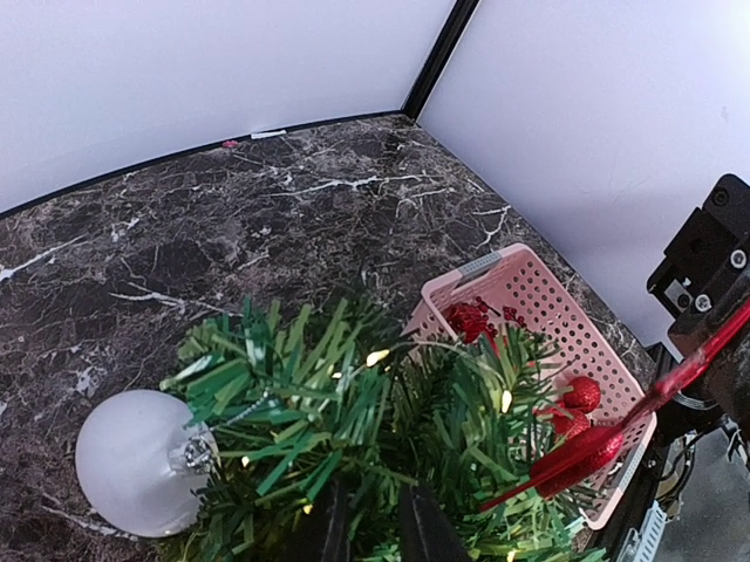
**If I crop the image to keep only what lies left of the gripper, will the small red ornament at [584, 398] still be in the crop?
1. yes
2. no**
2.

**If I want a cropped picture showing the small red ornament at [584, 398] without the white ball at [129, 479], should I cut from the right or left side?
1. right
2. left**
2.

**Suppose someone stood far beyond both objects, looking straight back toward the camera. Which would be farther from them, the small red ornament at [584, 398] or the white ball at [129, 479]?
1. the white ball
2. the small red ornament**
1.

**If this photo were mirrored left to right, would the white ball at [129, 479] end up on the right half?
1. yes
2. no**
1.

